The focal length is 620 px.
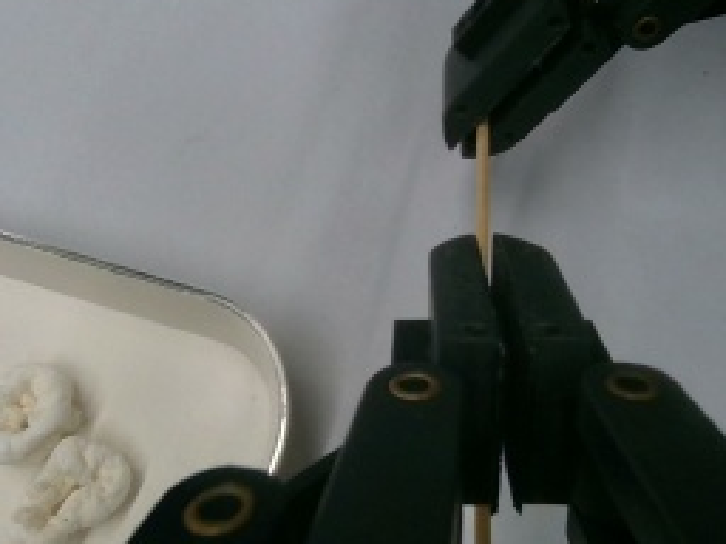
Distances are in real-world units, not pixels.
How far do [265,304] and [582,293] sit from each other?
83mm

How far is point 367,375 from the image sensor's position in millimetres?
156

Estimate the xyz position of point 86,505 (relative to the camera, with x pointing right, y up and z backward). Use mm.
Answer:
(-64, -54, -150)

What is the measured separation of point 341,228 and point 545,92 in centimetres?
6.8

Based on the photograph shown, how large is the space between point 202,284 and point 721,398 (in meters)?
0.14

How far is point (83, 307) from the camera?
6.84 inches

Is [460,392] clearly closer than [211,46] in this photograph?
Yes

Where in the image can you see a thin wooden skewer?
(480,191)

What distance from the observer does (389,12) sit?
0.19 meters

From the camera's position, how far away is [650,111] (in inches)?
6.52

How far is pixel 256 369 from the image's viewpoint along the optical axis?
15.8 centimetres

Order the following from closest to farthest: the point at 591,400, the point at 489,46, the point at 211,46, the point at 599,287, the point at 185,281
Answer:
1. the point at 591,400
2. the point at 489,46
3. the point at 599,287
4. the point at 185,281
5. the point at 211,46

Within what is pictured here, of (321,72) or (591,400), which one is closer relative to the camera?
(591,400)

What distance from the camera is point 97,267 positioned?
0.16 m

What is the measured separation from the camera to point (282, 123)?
0.19m

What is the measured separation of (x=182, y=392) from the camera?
0.529 feet

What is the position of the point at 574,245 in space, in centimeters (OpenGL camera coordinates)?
(5.6, 0.7, -15.7)

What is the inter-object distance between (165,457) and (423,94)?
12.1 cm

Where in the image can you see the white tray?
(270,381)
